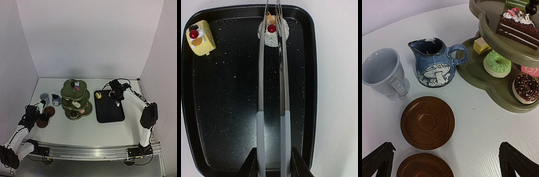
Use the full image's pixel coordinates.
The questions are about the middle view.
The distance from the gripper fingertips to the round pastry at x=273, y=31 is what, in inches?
7.0 in

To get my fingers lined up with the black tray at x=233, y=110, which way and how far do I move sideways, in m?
left by 0.073 m

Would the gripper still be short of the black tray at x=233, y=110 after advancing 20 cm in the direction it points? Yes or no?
no

